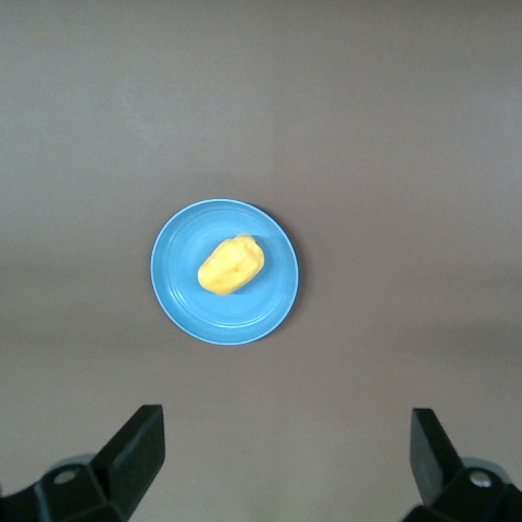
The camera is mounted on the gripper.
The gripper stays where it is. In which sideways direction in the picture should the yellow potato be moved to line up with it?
right
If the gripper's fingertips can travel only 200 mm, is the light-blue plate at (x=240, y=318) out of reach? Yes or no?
yes
